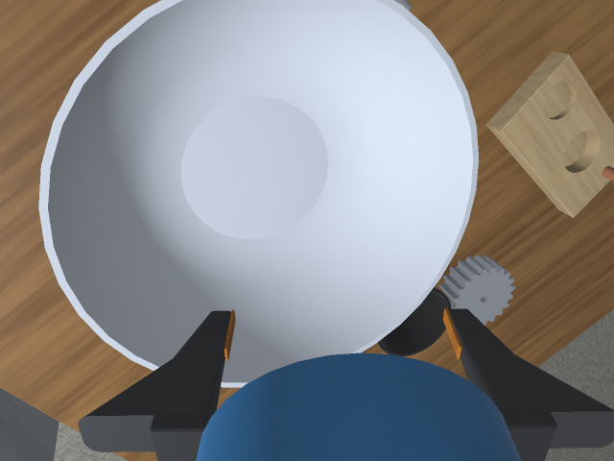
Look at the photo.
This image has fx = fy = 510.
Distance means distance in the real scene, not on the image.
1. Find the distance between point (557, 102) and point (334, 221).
Approx. 14.8 centimetres.
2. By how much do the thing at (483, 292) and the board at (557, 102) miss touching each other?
Approx. 5.4 centimetres.
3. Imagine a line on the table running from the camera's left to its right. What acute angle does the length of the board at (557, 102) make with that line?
Approx. 43 deg.
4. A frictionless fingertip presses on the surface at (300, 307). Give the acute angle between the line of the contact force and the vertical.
Approx. 53 deg.
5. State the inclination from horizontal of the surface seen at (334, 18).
Approx. 58 deg.
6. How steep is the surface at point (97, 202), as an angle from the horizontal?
Approx. 53 deg.
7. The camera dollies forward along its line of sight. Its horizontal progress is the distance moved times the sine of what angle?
Approx. 32 deg.
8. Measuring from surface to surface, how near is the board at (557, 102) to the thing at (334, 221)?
Approx. 5.9 centimetres.
